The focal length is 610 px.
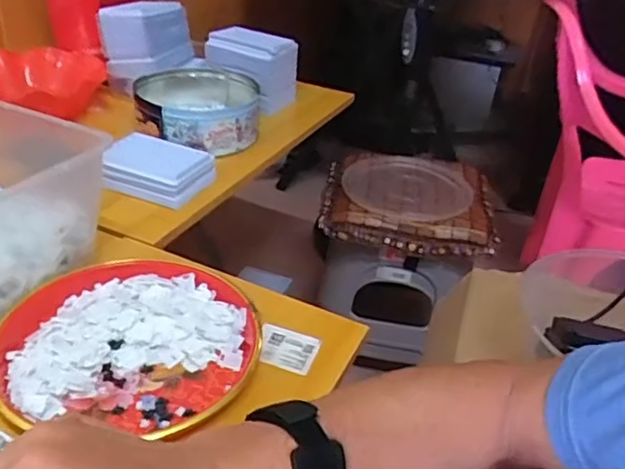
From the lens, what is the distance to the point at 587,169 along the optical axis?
143.7cm

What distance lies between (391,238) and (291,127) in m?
0.251

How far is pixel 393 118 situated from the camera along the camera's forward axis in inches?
78.92

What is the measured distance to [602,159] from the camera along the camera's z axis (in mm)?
1431

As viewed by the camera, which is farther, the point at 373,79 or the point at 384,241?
the point at 373,79

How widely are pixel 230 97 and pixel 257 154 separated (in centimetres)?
15.4

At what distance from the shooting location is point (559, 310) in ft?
2.386

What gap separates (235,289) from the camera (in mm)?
576

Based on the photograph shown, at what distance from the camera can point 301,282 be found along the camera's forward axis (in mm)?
1469

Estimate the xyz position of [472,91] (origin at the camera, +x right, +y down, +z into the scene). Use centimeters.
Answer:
(53.0, -47.4, 202.4)

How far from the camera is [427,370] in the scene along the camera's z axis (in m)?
0.414

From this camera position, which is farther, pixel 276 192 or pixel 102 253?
pixel 276 192

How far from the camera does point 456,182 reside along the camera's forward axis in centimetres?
112.7

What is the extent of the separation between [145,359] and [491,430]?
0.943 feet

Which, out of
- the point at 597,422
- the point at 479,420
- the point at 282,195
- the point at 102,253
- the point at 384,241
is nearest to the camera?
the point at 597,422

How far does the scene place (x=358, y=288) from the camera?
42.96 inches

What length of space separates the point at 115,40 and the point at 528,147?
1.560 meters

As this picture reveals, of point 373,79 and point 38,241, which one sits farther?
point 373,79

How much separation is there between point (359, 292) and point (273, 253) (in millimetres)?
641

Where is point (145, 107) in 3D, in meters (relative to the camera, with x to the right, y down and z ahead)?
(-0.232, -0.176, 0.835)

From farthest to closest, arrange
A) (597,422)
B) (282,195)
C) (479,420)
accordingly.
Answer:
(282,195), (479,420), (597,422)

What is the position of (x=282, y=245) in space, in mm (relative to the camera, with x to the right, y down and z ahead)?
(-86, 32, 1709)

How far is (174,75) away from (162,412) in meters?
0.618
